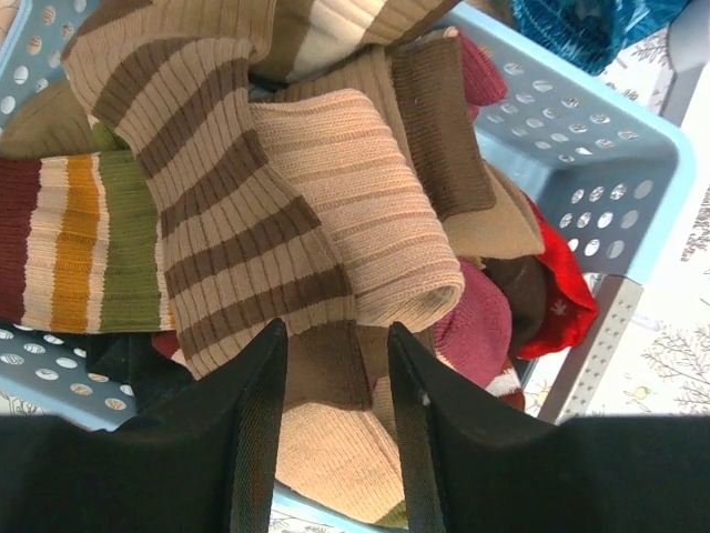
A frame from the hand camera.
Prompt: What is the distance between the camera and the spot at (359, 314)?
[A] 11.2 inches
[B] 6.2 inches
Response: [B] 6.2 inches

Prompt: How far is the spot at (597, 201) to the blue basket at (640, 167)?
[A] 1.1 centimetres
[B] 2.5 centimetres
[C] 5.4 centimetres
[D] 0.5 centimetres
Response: [B] 2.5 centimetres

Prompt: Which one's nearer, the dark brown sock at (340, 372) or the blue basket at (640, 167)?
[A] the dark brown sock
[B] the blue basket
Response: [A] the dark brown sock

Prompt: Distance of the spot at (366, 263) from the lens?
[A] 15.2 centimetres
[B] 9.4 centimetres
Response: [A] 15.2 centimetres

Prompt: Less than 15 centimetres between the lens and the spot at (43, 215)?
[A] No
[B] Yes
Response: [A] No

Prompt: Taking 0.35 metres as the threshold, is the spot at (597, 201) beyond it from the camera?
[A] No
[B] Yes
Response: [A] No

